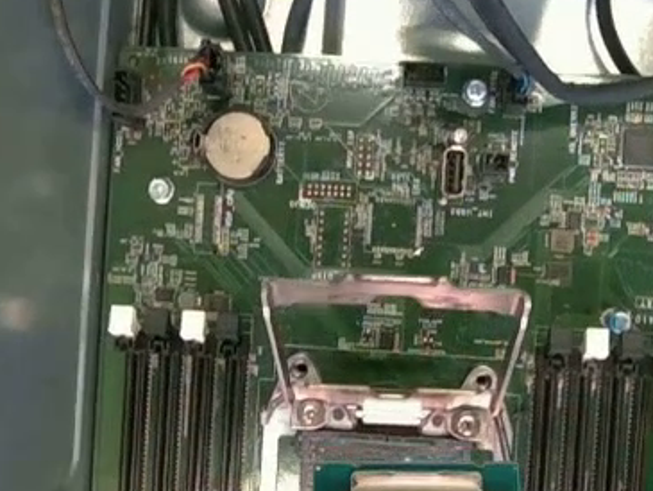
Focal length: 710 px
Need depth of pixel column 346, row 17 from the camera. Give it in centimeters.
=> About 24 centimeters.
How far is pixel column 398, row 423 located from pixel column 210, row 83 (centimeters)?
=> About 11 centimeters.
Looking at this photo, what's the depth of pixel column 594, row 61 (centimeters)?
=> About 23 centimeters.
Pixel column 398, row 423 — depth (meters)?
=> About 0.21 meters.
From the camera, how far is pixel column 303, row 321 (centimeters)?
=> About 22 centimeters.
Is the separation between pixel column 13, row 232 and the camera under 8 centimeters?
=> No.
